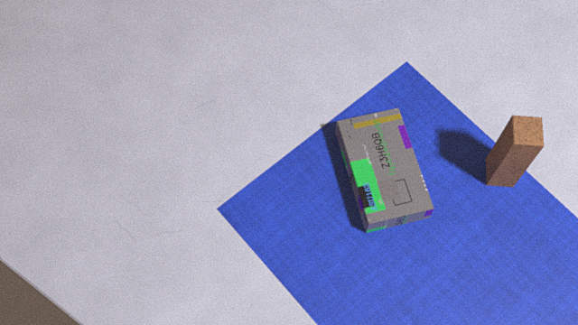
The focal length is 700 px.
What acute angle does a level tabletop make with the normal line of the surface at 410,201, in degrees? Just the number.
90
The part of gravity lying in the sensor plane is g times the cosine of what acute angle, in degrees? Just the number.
65
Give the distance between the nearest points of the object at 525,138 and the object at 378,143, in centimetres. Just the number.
6.5
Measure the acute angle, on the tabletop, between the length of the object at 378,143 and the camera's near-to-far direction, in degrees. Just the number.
14
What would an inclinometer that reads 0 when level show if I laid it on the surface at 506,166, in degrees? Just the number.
90
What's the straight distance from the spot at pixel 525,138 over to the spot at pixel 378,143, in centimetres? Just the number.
13.7
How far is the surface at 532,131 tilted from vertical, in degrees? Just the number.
90
